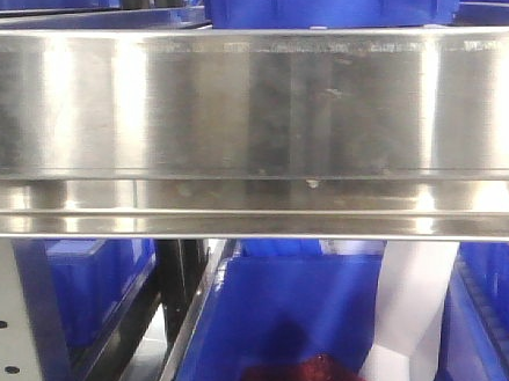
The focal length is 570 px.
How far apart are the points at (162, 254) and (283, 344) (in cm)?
43.9
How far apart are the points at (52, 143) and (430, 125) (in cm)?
17.7
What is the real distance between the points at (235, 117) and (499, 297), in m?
0.905
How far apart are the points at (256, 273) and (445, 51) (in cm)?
69.0
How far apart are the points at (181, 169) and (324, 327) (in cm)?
69.4
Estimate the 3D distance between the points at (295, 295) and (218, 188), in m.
0.620
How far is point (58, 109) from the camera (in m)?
0.265
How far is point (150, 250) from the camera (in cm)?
124.3
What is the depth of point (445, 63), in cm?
25.3
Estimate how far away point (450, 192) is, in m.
0.300
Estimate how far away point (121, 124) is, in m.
0.264
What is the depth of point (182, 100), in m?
0.261
